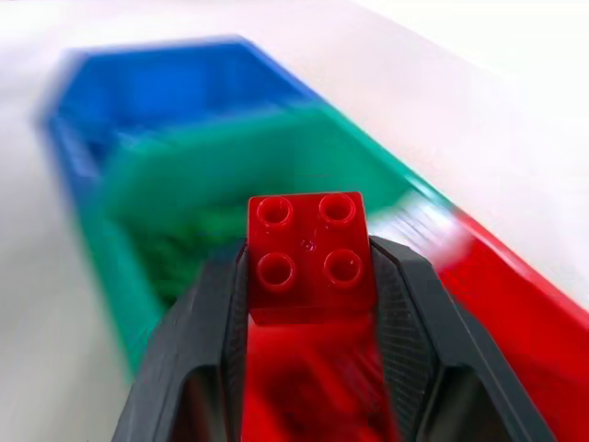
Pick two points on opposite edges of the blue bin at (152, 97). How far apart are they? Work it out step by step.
Actual span ≈ 18.1 cm
Edges: (51, 142), (261, 51)
Span in pixels = √((261 − 51)² + (142 − 51)²) = 229 px
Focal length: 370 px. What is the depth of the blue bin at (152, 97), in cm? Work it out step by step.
Distance from the camera = focal length × actual span ÷ span in pixels = 370 × 18.1 ÷ 229 = 29.2 cm
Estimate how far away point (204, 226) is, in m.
0.235
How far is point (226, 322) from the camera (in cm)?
6.2
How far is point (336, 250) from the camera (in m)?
0.087
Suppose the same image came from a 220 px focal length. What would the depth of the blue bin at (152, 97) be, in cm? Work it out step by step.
Distance from the camera = focal length × actual span ÷ span in pixels = 220 × 18.1 ÷ 229 = 17.4 cm
